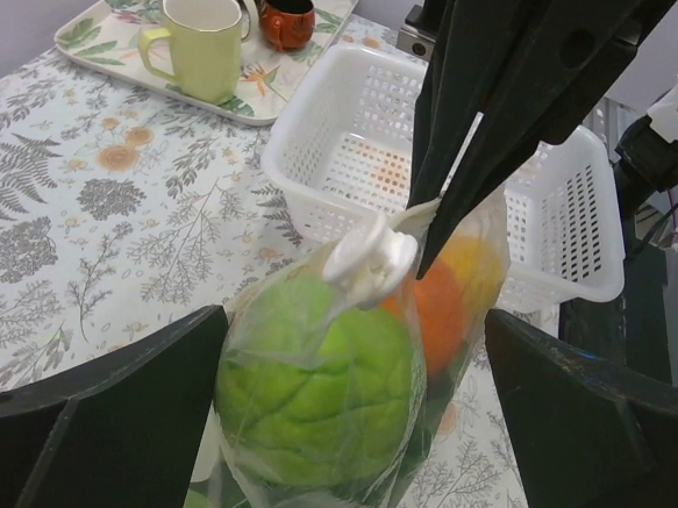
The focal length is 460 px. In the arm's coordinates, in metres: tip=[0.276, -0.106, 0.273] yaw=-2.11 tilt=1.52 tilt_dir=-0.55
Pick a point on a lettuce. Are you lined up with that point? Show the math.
Lettuce: at (315, 393)
Where the gripper would land if it went straight down: (285, 482)
Offset right in the picture ≈ -0.013 m, ignoring height (the point only appears right of the landing spot because of the viewpoint)
Offset up in the picture ≈ -0.032 m, ignoring height (the point only appears above the landing spot because of the viewpoint)
Picture right, in the arm's axes = (cos(yaw), sin(yaw)) = (cos(-2.11), sin(-2.11)) = (-0.513, -0.858)
Picture up, in the arm's axes = (-sin(yaw), cos(yaw)) = (0.858, -0.513)
Move = offset right × picture right + offset up × picture up = -0.013 × (-0.513, -0.858) + (-0.032) × (0.858, -0.513) = (-0.021, 0.028) m
Goal = tip + move = (0.276, -0.106) + (-0.021, 0.028) = (0.255, -0.078) m
Distance to move = √((-0.021)² + 0.028²) = 0.035 m
Lined up (within 0.02 m)? 0.035 ≥ 0.02, so no
